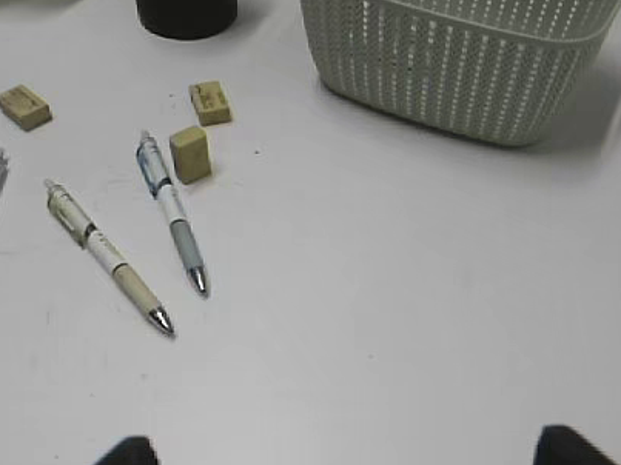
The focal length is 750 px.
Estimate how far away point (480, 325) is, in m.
0.42
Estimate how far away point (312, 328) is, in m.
0.42
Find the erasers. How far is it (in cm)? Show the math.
Pixel: (23, 105)
Edge pixels: (7, 90), (42, 125)
Span in the image = √((42 - 7)² + (125 - 90)²) = 49 px
True span ≈ 3.5 cm
Distance = focal length · true span / span in the image = 750 · 3.5 / 49 = 53.6 cm
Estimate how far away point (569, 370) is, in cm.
40.7
